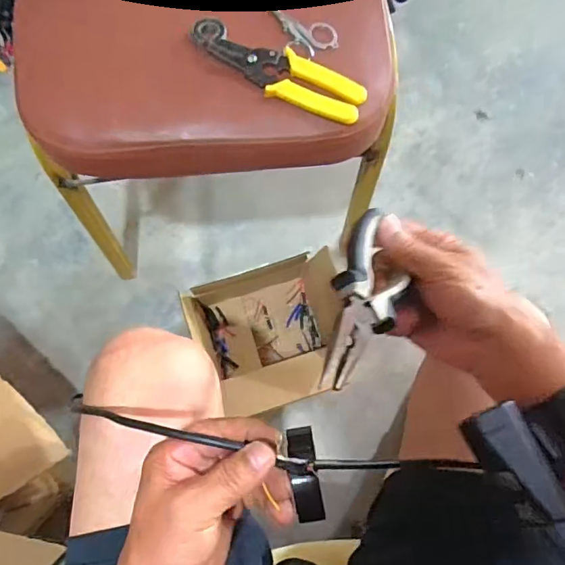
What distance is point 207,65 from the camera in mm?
470

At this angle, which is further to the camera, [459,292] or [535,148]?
[535,148]

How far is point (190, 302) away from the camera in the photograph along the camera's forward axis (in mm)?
741

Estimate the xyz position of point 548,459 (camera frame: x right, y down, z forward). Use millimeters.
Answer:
(157, 104, 287)

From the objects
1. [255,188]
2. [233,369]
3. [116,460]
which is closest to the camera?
[116,460]

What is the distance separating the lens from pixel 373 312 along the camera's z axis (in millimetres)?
296

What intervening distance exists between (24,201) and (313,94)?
25.76 inches

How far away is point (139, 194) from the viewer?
0.926 metres

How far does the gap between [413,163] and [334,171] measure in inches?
5.94

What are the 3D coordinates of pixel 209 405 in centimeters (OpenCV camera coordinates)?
(-5.8, 9.8, 38.6)

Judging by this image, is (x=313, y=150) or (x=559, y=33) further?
(x=559, y=33)

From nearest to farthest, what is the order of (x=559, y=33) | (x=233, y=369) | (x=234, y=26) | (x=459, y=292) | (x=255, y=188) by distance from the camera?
(x=459, y=292) → (x=234, y=26) → (x=233, y=369) → (x=255, y=188) → (x=559, y=33)

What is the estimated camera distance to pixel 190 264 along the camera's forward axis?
2.901 feet

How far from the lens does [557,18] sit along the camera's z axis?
3.500 feet

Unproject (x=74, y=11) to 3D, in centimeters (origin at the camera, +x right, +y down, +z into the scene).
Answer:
(-20.2, -26.3, 47.4)

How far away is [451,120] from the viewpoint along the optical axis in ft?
3.205

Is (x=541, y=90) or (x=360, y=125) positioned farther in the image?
(x=541, y=90)

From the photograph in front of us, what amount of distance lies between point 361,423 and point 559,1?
103.9 centimetres

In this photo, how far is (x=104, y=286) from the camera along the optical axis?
2.781 feet

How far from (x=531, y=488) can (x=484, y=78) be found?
94.3 cm

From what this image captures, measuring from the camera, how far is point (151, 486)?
0.298 meters

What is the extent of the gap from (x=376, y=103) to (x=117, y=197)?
1.838 ft

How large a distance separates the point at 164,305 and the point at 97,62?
1.562 ft
